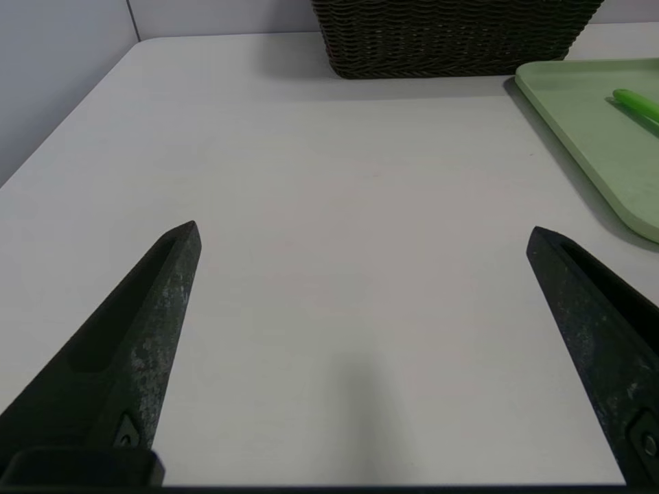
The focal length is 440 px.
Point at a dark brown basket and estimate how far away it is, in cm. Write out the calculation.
Pixel: (394, 38)
Edges: (324, 39), (574, 39)
Apparent size = 574 − 324 = 250 px
Real size ≈ 23.6 cm
Depth = focal length × real size / apparent size = 440 × 23.6 / 250 = 41.5 cm
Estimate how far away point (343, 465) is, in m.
0.170
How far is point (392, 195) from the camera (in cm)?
29.9
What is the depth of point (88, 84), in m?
0.483
